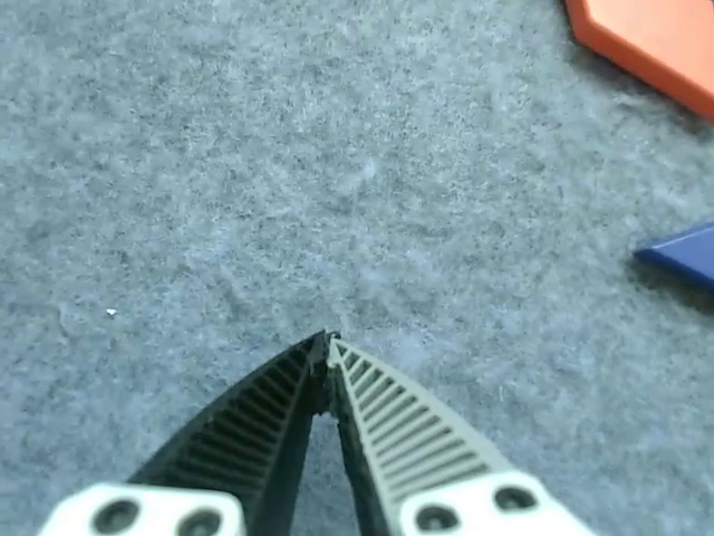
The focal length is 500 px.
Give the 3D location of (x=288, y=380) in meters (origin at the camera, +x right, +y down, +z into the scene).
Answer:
(-0.016, 0.024, 0.110)

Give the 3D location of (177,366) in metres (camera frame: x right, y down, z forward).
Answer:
(-0.051, 0.027, 0.142)

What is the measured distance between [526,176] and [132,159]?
11.7cm

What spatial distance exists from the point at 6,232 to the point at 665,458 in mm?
197

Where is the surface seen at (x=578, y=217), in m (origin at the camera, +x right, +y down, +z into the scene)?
(0.062, -0.016, 0.144)

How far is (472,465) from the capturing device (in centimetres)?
8.3

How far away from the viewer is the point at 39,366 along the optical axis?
14.4 cm

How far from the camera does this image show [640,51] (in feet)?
0.459

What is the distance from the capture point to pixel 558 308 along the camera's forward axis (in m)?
0.140

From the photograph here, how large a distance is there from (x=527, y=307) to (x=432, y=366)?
0.031 meters

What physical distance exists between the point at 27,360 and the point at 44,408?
15mm

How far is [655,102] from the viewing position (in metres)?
0.147

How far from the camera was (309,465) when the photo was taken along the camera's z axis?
137mm

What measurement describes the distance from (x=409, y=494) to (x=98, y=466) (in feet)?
0.337

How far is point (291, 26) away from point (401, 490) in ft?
0.448

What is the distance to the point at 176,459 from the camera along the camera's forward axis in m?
0.084

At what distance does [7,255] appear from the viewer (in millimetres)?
149

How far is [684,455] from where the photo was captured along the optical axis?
5.27 inches
